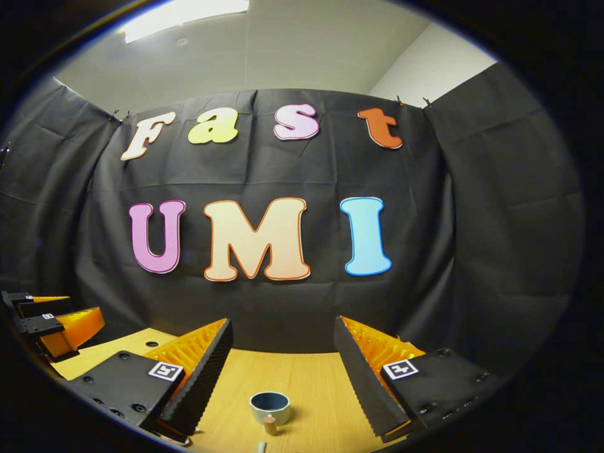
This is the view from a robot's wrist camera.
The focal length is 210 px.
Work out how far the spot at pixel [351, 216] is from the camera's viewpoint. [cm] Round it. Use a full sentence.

In this image, the depth of the spot at pixel [351, 216] is roughly 68cm.

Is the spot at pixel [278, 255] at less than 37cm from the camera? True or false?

False.

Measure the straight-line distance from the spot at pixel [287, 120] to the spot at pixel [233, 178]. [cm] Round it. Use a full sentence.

As the crow flies, the spot at pixel [287, 120] to the spot at pixel [233, 178] is 42cm.

